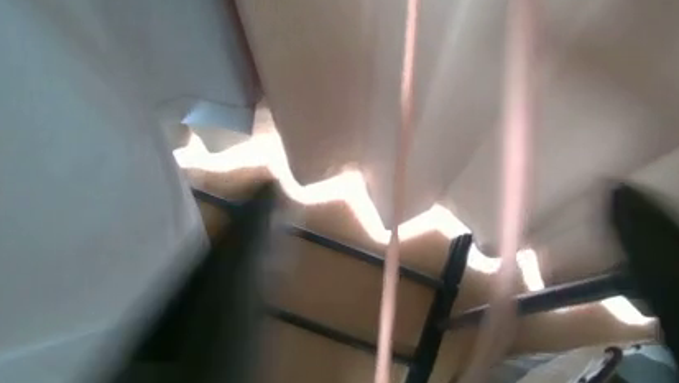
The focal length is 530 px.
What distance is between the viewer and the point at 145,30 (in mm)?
548

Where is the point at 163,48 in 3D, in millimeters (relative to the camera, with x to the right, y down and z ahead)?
(-180, -148, 590)

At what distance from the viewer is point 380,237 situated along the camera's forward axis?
1021 mm

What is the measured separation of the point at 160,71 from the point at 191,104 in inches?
3.56

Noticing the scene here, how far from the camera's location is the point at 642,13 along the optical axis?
14.71 inches

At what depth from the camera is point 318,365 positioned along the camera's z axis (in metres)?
0.981

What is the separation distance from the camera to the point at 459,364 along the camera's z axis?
0.965 m

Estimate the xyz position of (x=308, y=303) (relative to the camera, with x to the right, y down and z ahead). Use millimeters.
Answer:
(-54, 208, 1001)

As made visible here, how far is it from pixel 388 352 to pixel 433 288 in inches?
5.72

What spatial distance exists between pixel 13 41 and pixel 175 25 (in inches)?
10.29

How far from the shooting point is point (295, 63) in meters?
0.701

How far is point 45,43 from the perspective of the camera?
35.7cm

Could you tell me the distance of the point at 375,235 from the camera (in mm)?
1022

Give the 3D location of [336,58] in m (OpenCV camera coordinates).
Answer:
(-0.001, -0.159, 0.652)

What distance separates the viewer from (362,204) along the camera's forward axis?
40.60 inches

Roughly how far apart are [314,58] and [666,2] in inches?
16.15

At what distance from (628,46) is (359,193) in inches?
26.17
